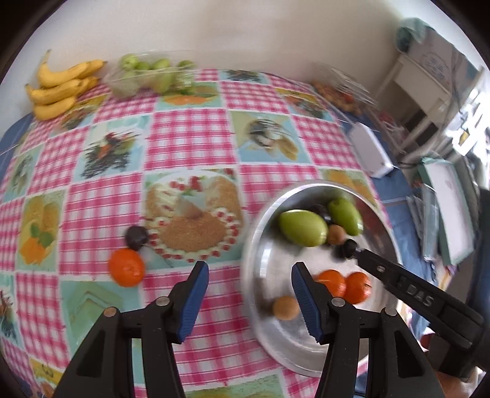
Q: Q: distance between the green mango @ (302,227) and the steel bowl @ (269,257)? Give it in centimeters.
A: 4.7 cm
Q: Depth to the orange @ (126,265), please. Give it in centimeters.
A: 13.4 cm
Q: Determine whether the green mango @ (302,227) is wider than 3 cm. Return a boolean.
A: true
